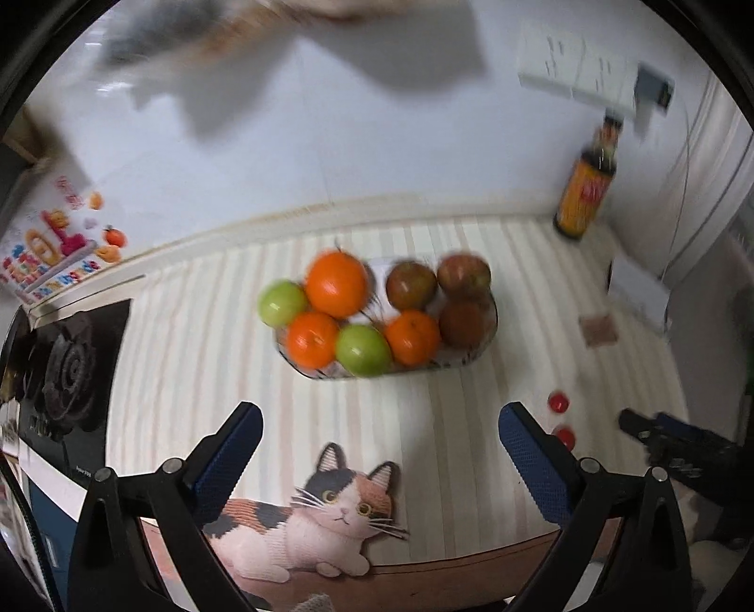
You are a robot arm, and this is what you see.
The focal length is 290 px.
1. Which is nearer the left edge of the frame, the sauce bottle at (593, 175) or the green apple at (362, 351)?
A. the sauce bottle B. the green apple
B
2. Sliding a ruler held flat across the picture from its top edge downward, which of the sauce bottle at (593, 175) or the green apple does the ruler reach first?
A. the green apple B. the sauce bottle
B
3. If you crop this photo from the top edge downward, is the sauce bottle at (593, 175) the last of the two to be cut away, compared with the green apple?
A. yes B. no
B
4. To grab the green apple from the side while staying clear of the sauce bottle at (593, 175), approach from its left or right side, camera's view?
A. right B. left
B
